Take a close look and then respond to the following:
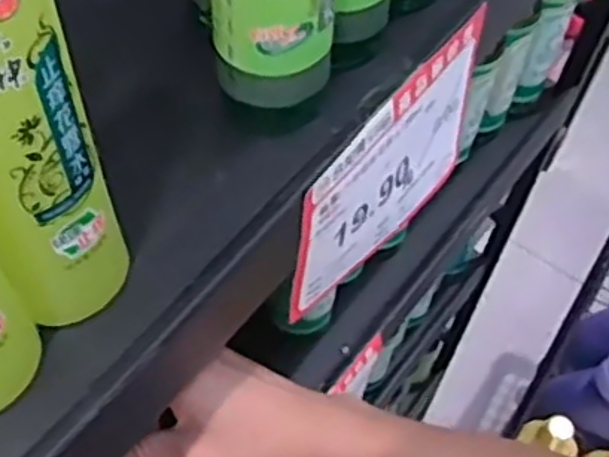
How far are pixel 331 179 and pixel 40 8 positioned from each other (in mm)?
150

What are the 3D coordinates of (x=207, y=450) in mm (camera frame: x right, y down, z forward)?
(-50, 113, 413)

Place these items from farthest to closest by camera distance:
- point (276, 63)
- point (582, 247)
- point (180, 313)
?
point (582, 247)
point (276, 63)
point (180, 313)

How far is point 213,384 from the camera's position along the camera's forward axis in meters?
0.419

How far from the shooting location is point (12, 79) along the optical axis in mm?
219

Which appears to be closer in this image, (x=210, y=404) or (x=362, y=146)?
(x=362, y=146)

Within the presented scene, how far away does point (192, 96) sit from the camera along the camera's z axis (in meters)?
0.397

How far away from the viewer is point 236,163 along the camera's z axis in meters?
0.368

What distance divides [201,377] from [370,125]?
6.24 inches

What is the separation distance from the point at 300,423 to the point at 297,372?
0.668 feet

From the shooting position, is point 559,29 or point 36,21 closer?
point 36,21

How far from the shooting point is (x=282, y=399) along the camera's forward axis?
428 millimetres

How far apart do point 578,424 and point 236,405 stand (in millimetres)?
646

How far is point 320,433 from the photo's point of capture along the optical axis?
0.426m

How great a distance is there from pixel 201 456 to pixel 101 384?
0.518ft

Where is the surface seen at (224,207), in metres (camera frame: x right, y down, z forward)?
(-0.035, -0.008, 0.354)

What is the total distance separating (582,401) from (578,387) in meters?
0.018

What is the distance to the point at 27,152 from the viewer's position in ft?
0.780

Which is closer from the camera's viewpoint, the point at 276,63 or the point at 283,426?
the point at 276,63

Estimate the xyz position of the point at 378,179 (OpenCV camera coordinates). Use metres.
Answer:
(0.033, -0.022, 0.389)

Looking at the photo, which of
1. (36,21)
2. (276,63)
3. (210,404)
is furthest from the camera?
(210,404)

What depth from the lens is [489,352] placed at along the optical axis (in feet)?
5.713

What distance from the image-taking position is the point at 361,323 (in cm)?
67.1
